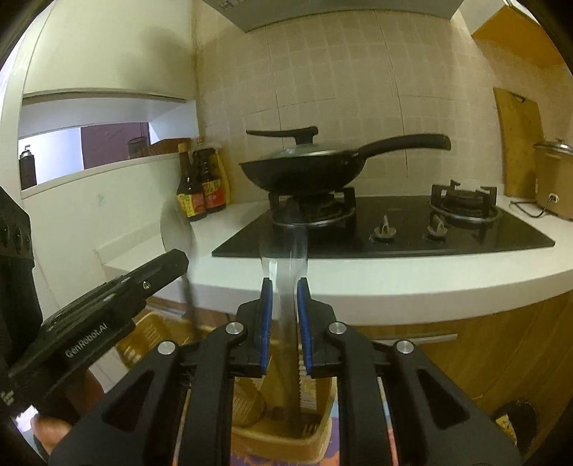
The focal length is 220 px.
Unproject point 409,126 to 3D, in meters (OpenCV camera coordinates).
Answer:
(0.438, -0.378, 0.626)

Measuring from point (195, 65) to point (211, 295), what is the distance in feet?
3.338

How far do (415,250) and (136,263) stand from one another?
0.557m

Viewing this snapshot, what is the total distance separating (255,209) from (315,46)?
2.210 ft

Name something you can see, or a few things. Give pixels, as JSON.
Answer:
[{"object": "basket", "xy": [315, 427]}]

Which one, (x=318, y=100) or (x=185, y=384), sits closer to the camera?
(x=185, y=384)

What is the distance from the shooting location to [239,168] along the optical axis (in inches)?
34.35

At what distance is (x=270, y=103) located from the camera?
0.740 meters

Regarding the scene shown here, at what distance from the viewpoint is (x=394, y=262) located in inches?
11.47

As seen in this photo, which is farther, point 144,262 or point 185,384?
point 144,262

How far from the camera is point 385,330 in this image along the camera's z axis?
26.0cm

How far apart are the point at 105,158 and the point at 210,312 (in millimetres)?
1510

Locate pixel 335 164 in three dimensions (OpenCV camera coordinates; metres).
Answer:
(0.094, -0.130, 0.399)

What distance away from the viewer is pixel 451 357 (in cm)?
25.1

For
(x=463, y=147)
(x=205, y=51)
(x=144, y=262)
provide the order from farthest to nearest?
(x=205, y=51), (x=463, y=147), (x=144, y=262)

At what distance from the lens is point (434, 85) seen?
20.75 inches

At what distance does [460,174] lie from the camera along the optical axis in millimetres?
614

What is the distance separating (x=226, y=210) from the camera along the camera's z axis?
0.797 m
